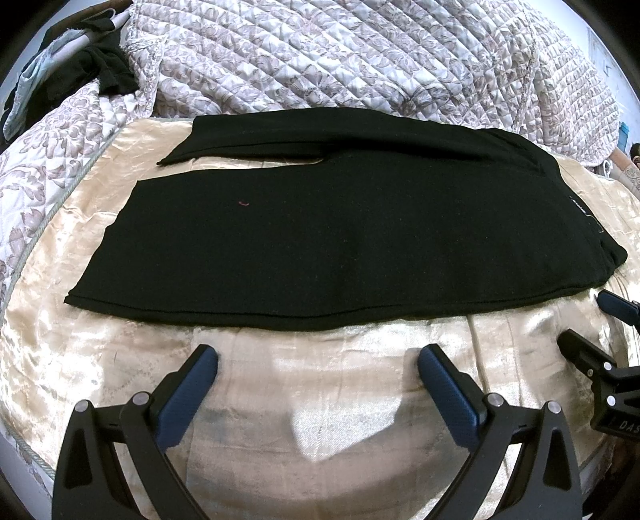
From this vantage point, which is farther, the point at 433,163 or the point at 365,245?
the point at 433,163

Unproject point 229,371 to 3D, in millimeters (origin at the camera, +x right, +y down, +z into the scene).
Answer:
(-39, 43, 99)

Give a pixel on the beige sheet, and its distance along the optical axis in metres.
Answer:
[320, 420], 0.088 metres

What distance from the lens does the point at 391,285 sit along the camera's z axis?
119 millimetres

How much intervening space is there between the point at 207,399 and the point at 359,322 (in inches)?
3.09

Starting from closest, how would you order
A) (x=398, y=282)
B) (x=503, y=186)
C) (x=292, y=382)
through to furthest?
(x=292, y=382), (x=398, y=282), (x=503, y=186)

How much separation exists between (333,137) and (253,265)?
6.33 inches

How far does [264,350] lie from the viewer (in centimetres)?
10.6

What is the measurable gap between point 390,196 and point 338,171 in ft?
0.157

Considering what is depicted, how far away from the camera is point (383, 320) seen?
0.112 m

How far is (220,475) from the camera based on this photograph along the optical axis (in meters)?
0.070

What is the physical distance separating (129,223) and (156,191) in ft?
0.120

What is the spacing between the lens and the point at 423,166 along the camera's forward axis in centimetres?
19.1

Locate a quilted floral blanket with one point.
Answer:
(360, 60)

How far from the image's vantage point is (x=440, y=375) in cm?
8.3

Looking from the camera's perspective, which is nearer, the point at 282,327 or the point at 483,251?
the point at 282,327

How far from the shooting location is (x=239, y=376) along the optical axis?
3.86 inches

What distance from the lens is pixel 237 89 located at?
30.9cm

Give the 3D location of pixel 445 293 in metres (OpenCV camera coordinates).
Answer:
(0.068, 0.010, 0.117)
